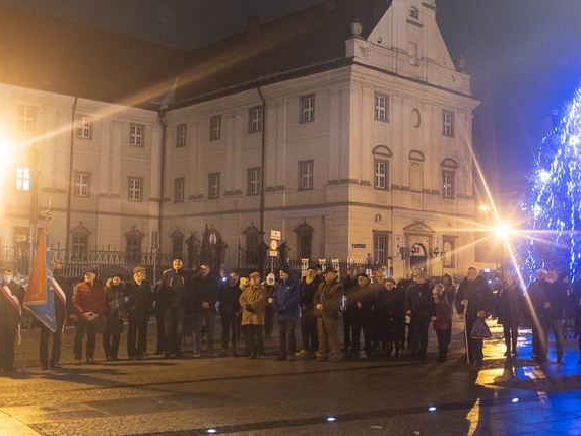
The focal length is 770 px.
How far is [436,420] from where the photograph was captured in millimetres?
9064

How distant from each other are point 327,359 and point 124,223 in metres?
34.6

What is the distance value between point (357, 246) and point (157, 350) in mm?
23148

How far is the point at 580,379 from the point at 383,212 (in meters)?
27.8

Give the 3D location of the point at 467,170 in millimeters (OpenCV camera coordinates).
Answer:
(10498, -2828, 45713)

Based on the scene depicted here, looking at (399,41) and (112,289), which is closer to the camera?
(112,289)

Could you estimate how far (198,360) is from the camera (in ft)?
51.0

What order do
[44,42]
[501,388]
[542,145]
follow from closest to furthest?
[501,388] → [542,145] → [44,42]

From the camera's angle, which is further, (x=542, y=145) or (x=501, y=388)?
(x=542, y=145)

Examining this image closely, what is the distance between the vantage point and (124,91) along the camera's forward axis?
50.1 m

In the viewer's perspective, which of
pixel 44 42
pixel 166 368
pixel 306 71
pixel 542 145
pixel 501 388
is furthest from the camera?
pixel 44 42

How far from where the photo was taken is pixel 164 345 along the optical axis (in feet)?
53.2

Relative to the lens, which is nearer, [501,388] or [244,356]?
[501,388]

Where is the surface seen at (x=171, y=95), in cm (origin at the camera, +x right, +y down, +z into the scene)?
(-811, -835, 5214)

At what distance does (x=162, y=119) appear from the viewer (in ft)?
167

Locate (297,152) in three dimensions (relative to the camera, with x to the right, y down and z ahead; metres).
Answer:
(0.36, -3.54, 41.95)

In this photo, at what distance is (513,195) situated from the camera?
51838mm

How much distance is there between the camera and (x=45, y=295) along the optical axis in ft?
46.0

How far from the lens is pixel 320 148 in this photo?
40620 mm

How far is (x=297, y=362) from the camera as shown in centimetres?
1531

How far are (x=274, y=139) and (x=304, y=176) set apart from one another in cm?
317

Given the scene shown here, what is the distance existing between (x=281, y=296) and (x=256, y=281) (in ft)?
2.08

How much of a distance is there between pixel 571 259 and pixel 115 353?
22.7 metres
